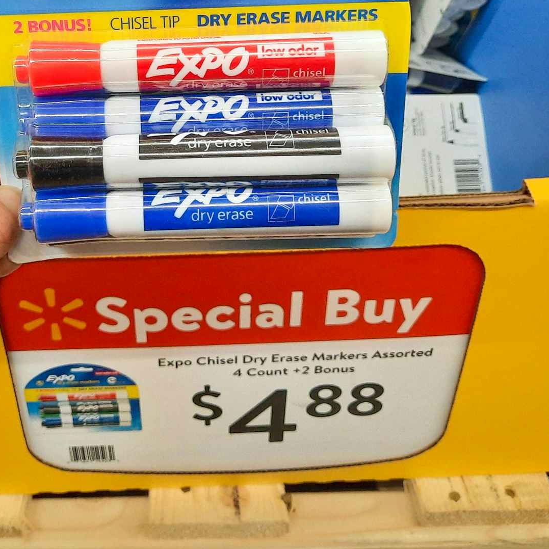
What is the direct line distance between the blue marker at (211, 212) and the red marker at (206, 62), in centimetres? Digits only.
4.9
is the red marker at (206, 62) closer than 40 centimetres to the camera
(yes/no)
yes
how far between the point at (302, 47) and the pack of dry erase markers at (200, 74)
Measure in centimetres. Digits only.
3.4
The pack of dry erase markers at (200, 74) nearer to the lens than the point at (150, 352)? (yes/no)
yes
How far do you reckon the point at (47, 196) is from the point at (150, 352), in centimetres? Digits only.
9.9
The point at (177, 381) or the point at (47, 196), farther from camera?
point at (177, 381)
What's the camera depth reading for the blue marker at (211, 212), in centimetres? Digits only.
28.6
